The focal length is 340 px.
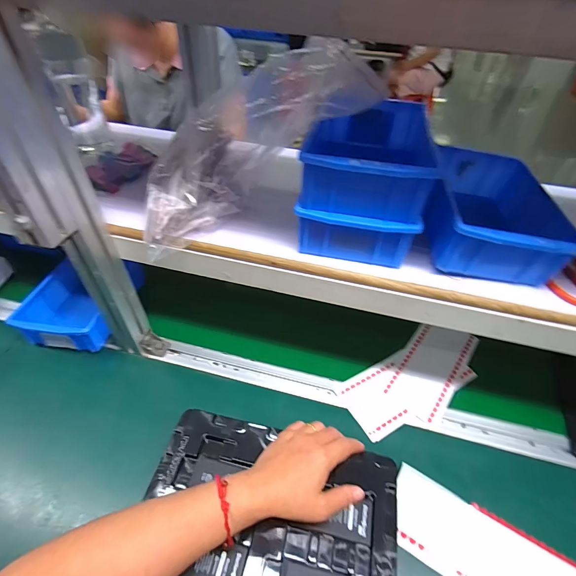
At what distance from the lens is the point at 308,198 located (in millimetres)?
352

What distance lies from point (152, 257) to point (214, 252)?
7.1 cm

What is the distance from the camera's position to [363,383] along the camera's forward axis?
54.1cm

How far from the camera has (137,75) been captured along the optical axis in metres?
0.933

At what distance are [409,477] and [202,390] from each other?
0.310m

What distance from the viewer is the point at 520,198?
436 mm

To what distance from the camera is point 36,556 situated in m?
0.297

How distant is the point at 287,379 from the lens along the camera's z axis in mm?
552

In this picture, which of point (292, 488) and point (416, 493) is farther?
point (416, 493)

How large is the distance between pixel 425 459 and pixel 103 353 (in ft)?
1.698

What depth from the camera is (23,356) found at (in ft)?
1.839

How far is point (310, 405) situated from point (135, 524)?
0.270m

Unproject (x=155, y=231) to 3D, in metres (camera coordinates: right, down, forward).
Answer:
(-0.157, -0.067, 0.406)

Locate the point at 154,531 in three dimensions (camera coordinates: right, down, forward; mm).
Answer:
(-124, 226, 318)

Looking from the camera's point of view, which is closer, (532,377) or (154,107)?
(532,377)

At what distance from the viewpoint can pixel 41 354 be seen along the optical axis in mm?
561

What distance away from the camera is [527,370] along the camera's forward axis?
55.8 cm

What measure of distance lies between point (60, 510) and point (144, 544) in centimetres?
17.8

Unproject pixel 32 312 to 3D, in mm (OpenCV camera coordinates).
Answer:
(-422, 40, 565)

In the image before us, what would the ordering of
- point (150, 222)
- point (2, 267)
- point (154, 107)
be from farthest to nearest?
point (154, 107), point (2, 267), point (150, 222)

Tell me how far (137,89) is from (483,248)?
1009mm

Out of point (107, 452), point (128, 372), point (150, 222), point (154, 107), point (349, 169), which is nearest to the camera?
point (349, 169)

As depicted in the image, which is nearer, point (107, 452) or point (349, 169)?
point (349, 169)
